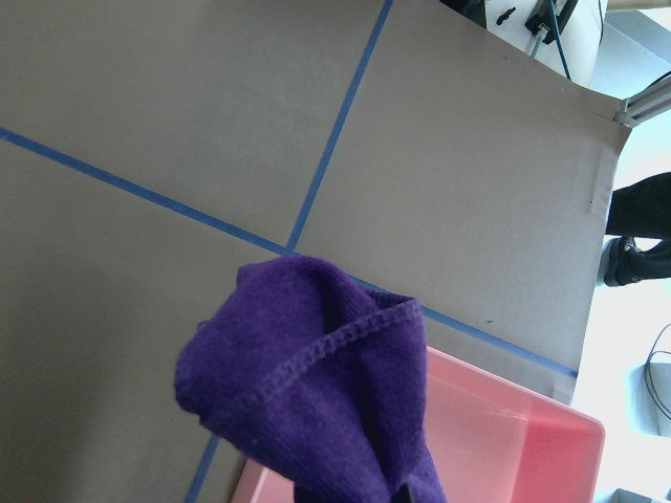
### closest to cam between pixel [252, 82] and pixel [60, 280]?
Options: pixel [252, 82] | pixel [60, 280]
pixel [60, 280]

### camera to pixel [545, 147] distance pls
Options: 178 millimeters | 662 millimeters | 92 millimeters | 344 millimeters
662 millimeters

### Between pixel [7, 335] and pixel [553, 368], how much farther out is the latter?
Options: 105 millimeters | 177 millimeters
177 millimeters

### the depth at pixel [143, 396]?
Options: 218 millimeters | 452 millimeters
452 millimeters

